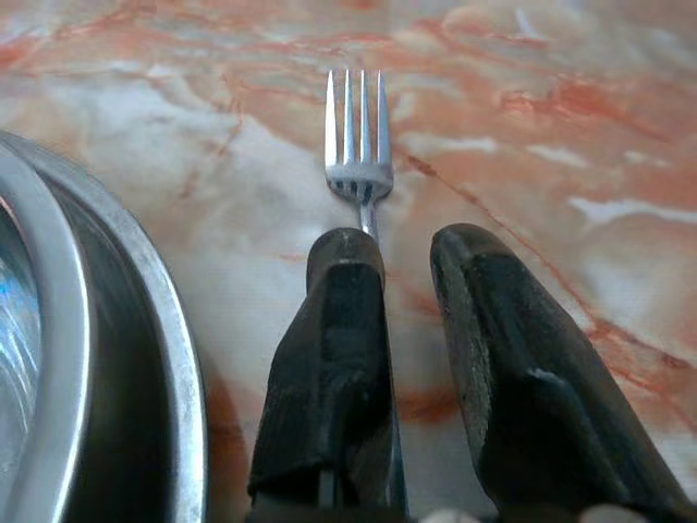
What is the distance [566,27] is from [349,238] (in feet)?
0.691

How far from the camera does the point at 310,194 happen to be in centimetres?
14.3

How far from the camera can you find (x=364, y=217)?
0.137m

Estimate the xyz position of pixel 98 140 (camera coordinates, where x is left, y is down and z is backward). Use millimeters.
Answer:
(89, -43, -154)

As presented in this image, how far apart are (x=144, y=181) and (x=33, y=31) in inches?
4.54

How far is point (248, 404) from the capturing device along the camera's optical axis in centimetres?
10.2

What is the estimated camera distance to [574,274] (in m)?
0.134

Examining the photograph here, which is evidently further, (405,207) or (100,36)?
(100,36)

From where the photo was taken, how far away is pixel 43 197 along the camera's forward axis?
81 mm

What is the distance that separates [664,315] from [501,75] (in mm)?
125

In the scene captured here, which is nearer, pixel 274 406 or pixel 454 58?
pixel 274 406

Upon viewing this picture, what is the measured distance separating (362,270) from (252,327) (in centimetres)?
4.7

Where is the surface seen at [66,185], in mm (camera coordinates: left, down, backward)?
(64, -17, -98)

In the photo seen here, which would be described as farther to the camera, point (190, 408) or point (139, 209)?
point (139, 209)

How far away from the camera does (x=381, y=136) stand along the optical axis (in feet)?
0.515

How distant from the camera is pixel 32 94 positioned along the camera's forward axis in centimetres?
16.6

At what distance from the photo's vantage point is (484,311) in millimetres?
65

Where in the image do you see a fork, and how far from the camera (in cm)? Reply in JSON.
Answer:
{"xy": [358, 177], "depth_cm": 14.4}
